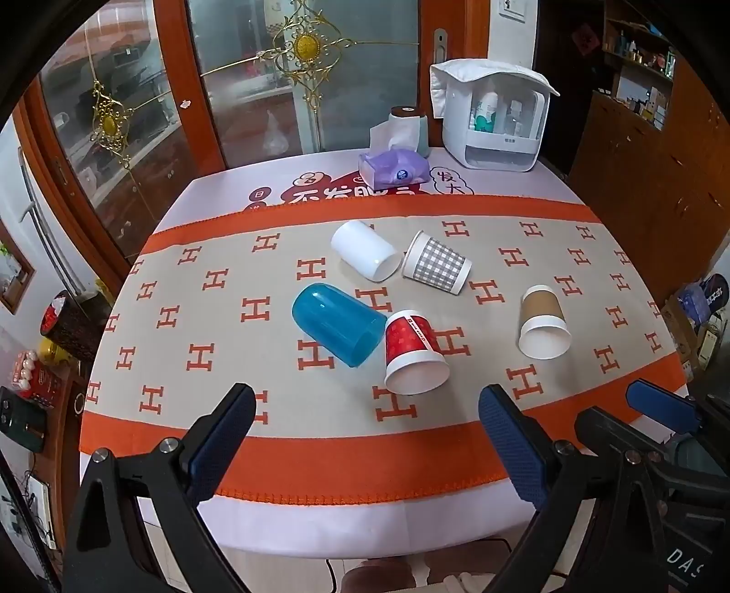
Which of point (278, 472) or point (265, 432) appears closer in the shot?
point (278, 472)

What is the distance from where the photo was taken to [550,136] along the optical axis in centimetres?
196.7

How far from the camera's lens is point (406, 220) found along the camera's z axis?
488 mm

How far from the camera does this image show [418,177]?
54.8cm

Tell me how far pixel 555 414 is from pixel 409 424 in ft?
0.63

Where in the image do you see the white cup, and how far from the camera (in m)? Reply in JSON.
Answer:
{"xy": [365, 250], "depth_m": 0.376}

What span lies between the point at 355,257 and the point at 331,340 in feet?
0.44

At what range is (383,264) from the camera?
37.2cm

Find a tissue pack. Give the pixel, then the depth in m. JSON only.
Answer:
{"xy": [395, 171], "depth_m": 0.528}

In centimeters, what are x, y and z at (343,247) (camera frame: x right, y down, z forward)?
(-2.8, -8.8, 39.3)

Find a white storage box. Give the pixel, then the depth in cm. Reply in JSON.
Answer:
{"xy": [495, 119], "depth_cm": 51.2}

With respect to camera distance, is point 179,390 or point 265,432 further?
point 179,390

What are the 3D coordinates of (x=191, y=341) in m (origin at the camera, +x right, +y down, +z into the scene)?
(-0.254, 0.047, 0.357)

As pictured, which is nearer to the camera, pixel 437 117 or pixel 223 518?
pixel 223 518

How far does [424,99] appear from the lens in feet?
1.98

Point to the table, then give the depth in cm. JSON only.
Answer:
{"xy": [320, 525], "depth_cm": 22.4}

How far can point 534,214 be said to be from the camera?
0.50 metres

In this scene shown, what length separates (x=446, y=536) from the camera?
21.0cm

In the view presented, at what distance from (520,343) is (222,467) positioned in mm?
342

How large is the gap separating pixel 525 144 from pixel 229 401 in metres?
0.78

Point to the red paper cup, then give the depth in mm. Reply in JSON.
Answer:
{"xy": [413, 354], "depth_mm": 267}

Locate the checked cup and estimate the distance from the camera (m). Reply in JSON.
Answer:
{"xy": [438, 263], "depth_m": 0.351}

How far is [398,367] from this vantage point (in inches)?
10.40
